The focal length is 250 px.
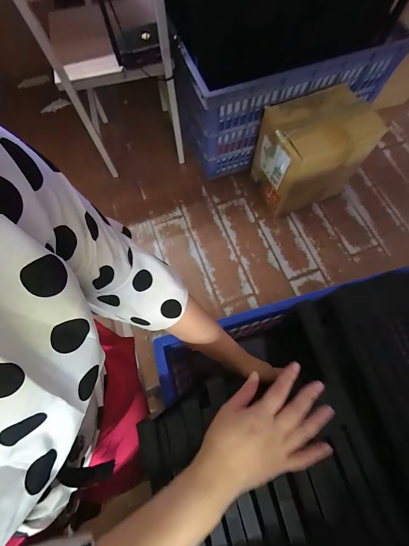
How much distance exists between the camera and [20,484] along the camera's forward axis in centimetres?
20.0

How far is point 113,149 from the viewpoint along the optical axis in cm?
127.1

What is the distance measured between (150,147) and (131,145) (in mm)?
107

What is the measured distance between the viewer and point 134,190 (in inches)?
47.26

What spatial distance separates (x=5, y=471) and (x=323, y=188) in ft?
4.05

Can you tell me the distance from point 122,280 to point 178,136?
98.0 cm

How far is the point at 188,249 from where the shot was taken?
105.4 cm

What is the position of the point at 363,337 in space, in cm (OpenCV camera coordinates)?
(22.8, 9.2, 35.2)

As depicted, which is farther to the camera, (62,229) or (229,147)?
(229,147)

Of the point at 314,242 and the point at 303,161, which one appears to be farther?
the point at 314,242

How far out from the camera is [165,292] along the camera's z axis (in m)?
0.35

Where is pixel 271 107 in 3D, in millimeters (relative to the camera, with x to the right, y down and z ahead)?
(243, -600, 890)

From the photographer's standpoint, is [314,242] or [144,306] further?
[314,242]

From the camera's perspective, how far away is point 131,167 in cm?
126.7

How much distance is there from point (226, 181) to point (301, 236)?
456 mm

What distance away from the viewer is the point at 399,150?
4.172ft

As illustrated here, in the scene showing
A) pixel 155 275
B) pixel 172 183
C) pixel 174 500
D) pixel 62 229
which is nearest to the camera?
pixel 62 229

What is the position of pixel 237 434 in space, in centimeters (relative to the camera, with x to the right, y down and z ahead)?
(3.7, 17.8, 27.2)

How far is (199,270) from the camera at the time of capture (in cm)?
103.4

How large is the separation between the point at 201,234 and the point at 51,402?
3.169 feet

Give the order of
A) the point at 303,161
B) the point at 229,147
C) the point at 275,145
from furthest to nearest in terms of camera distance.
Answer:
the point at 229,147 → the point at 275,145 → the point at 303,161

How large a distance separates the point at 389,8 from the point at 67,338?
4.699ft

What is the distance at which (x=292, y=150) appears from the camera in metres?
0.83
